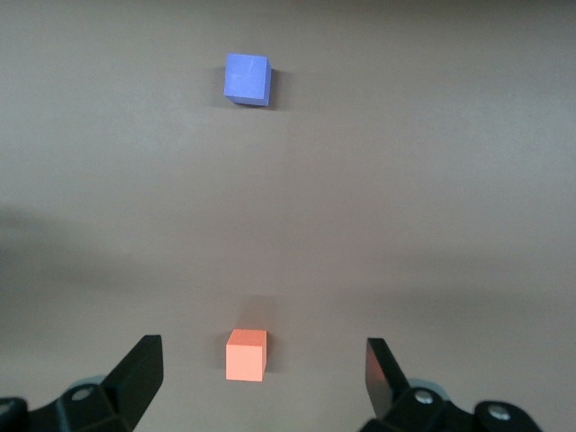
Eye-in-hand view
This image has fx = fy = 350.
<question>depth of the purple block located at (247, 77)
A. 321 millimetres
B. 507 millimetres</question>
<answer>B.</answer>
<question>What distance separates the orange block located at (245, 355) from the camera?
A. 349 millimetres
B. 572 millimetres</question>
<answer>B.</answer>
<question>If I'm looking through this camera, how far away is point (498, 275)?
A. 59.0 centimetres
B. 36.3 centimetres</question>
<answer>A.</answer>
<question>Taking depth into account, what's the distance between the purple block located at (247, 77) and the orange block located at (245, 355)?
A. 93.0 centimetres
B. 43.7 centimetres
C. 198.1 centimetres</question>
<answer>B.</answer>
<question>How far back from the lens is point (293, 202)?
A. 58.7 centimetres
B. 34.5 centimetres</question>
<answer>A.</answer>
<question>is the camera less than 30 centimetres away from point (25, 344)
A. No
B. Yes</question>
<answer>A.</answer>
